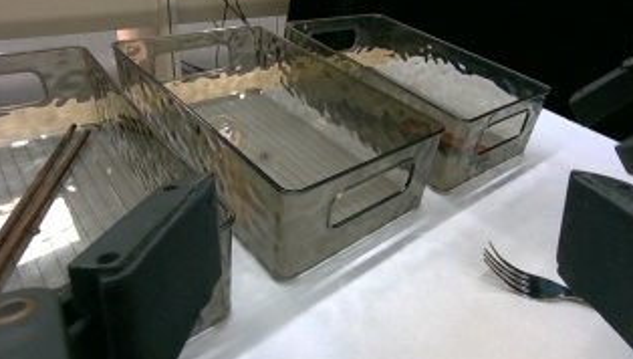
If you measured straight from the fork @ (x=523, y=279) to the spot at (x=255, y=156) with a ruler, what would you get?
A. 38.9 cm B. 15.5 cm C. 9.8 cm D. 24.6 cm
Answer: D.
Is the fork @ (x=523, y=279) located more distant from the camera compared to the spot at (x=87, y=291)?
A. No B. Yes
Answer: B.
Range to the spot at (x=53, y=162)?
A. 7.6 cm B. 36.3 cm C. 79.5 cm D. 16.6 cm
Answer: B.
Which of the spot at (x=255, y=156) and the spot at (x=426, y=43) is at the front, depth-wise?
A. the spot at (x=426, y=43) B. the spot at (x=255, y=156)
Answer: B.
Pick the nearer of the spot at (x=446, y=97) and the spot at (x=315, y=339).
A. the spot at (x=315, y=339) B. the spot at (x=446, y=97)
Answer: A.
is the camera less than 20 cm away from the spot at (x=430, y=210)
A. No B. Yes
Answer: A.
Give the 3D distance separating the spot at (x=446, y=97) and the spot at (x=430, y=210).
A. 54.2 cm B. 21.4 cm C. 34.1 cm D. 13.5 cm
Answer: B.
